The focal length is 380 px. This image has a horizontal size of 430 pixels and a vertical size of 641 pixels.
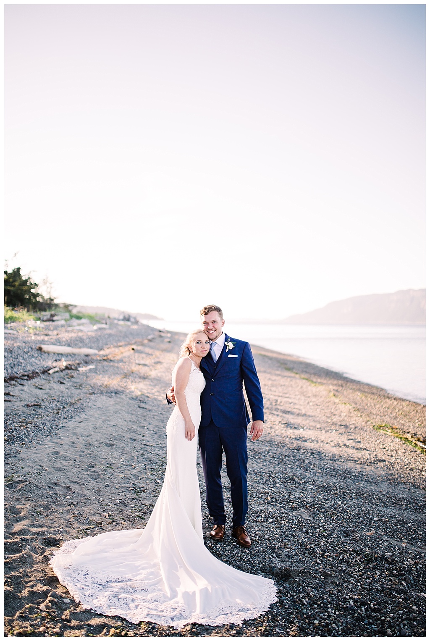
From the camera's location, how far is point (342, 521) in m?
4.80

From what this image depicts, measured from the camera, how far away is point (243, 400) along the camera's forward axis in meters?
4.23

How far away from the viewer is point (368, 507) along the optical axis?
17.4 ft

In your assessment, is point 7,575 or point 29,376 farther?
point 29,376

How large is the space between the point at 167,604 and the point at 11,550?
1609 millimetres

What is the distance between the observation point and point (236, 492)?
421 cm

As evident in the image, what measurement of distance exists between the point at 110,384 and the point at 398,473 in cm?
780

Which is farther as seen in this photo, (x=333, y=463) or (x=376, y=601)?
(x=333, y=463)

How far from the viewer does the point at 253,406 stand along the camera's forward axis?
167 inches

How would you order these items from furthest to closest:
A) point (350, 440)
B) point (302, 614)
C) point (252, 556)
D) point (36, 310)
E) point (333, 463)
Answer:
point (36, 310) > point (350, 440) > point (333, 463) > point (252, 556) > point (302, 614)

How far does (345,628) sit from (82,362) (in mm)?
12156

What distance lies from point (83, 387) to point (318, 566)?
309 inches

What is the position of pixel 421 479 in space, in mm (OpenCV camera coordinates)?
(3587, 2764, 6633)

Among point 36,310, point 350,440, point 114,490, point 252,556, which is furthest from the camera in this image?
point 36,310

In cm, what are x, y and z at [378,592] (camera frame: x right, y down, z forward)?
(151, 250, 351)

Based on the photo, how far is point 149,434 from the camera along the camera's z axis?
25.3ft

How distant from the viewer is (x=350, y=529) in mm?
4625

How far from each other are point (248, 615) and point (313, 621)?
1.81 ft

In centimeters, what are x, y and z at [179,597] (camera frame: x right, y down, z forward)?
(-29, 226, 313)

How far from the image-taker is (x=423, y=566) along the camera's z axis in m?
4.05

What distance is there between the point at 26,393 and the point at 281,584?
7.00 metres

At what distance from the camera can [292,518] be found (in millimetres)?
4730

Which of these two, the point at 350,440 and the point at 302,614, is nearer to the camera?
the point at 302,614
